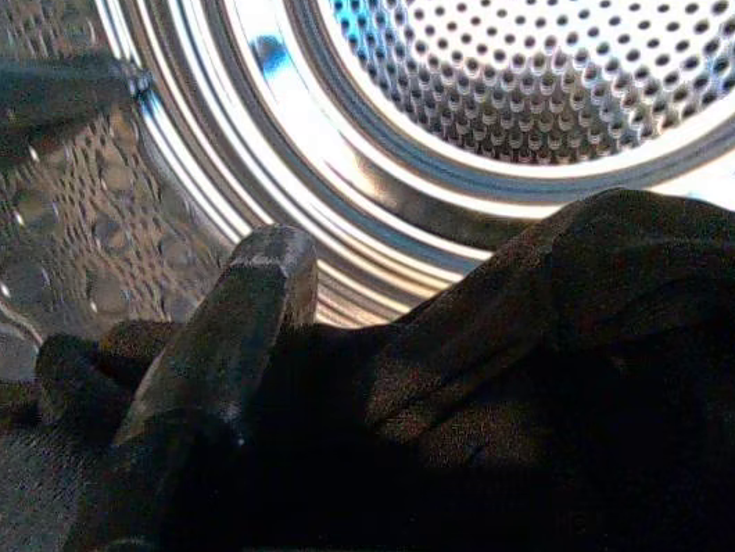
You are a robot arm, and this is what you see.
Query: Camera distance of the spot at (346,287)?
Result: approximately 39.6 cm
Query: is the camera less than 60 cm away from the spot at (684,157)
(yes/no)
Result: yes
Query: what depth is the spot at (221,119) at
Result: approximately 40.7 cm
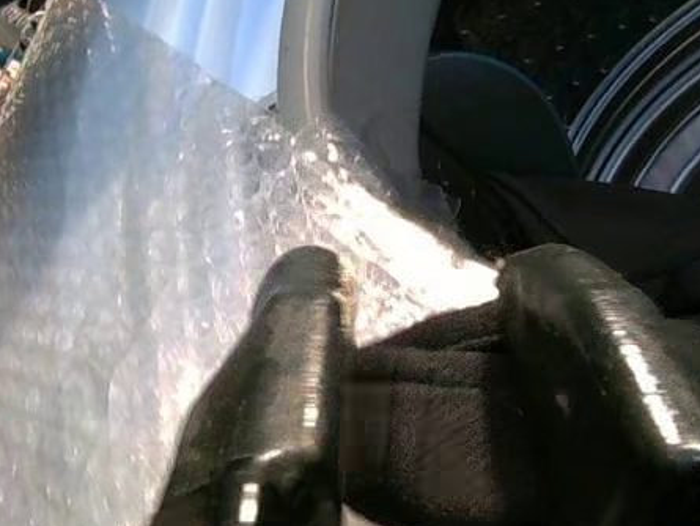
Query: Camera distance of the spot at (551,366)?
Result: approximately 7.7 cm
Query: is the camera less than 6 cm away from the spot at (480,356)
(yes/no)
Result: no
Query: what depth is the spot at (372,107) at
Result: approximately 22.8 cm
